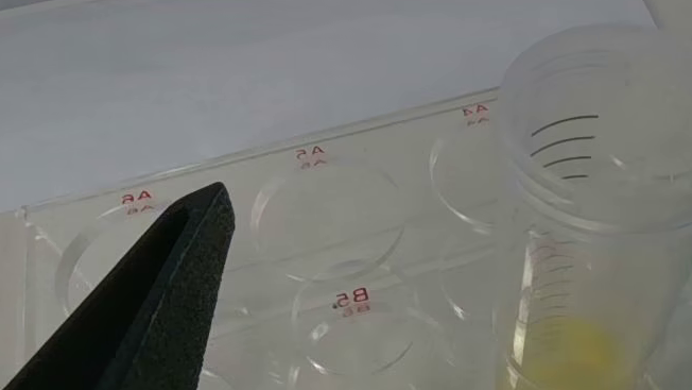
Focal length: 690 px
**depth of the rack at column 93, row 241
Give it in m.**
0.232 m

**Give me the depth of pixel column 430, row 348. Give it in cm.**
19.1 cm

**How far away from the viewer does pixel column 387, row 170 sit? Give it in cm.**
23.3 cm

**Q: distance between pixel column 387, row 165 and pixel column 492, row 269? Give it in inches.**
2.1 in

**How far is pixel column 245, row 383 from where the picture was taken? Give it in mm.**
192 mm

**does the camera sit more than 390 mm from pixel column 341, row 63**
nope

